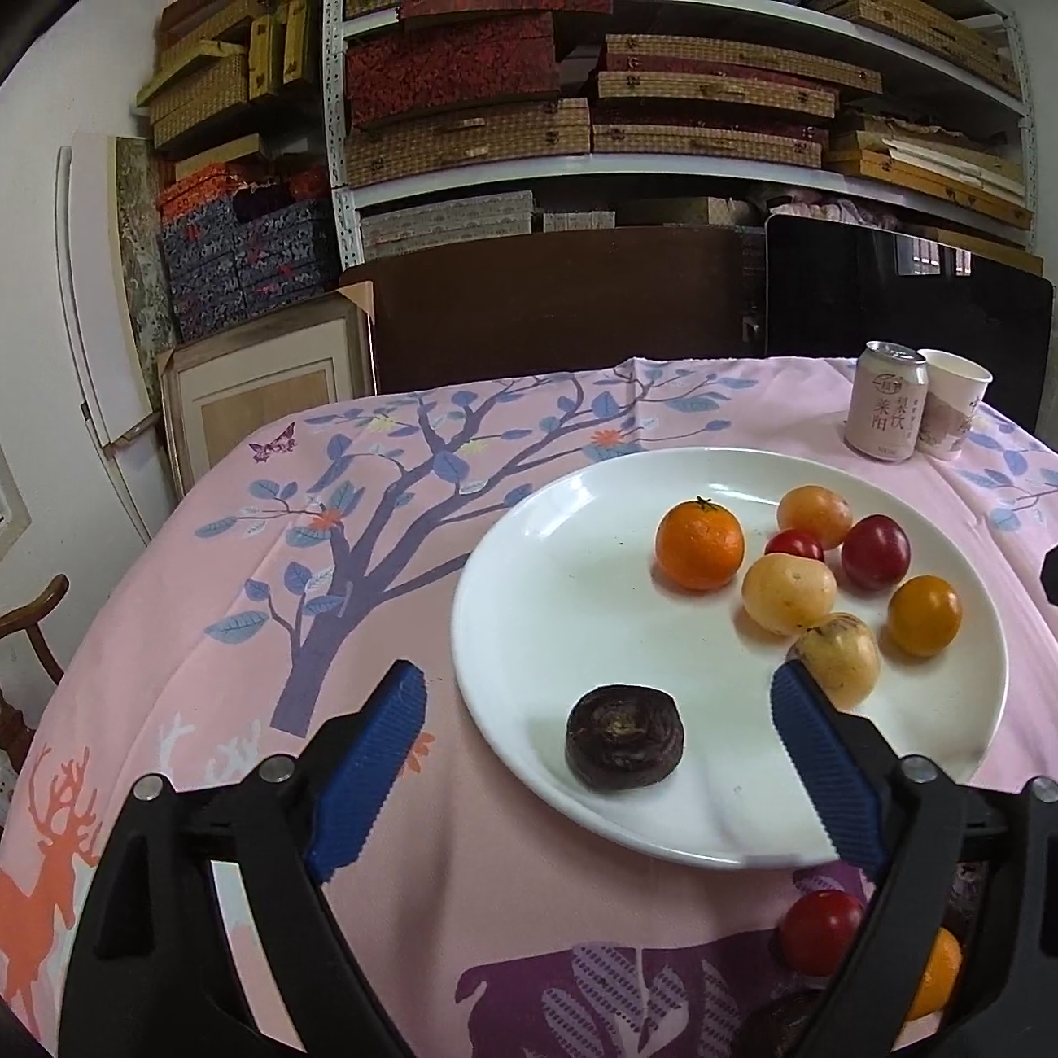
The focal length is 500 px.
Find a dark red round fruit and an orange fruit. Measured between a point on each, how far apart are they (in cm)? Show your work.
Dark red round fruit: pixel (878, 553), depth ≈ 22.1 cm
Orange fruit: pixel (697, 541), depth ≈ 23.2 cm
Difference across the image ≈ 9.3 cm
Depth difference = 23.2 - 22.1 = 1.1 cm
Distance = √(difference across the image² + depth difference²) = √(9.3² + 1.1²) = 9.4 cm
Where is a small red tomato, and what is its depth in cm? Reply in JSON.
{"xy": [801, 541], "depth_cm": 23.8}
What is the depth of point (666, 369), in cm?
52.8
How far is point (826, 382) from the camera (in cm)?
50.2
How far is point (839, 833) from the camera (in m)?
0.07
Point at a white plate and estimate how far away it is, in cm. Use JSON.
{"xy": [561, 608], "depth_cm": 24.3}
